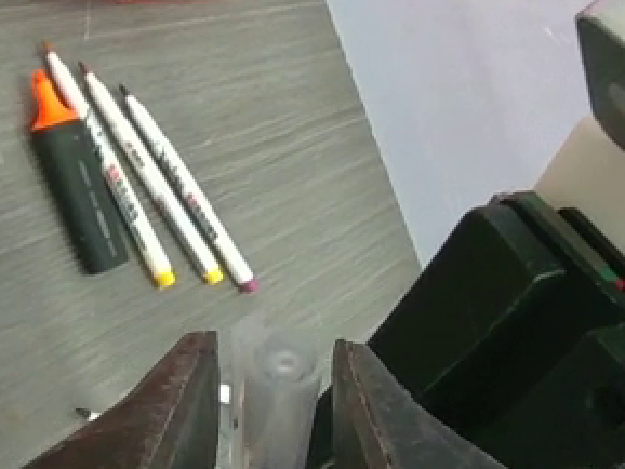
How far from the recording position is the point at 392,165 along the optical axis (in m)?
0.69

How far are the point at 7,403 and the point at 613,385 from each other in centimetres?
27.8

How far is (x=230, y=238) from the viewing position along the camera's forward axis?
0.49m

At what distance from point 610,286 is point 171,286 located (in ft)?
1.02

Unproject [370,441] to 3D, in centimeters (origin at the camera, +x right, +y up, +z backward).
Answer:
(0.7, -2.3, -9.5)

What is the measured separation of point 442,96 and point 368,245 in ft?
0.45

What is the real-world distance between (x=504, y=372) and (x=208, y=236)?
1.024 feet

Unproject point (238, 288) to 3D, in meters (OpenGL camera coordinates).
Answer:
(-0.042, -0.031, -0.485)

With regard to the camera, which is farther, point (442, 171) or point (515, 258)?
point (442, 171)

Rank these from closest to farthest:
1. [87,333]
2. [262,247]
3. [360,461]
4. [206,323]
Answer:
[360,461], [87,333], [206,323], [262,247]

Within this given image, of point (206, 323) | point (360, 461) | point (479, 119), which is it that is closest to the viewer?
point (360, 461)

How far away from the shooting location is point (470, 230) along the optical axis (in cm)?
17.3

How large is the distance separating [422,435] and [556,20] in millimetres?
552

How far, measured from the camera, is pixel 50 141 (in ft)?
1.28

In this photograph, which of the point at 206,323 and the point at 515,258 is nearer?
the point at 515,258

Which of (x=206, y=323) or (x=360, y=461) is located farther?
(x=206, y=323)

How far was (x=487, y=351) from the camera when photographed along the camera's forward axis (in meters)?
0.17

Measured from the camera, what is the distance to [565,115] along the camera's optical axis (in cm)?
61.4

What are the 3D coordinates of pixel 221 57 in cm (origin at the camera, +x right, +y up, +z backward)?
(-5.6, 10.8, -52.1)

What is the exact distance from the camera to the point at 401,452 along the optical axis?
0.09 meters

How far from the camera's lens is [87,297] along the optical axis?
401mm

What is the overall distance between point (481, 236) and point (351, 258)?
410 millimetres

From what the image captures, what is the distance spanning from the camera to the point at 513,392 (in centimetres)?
17.5
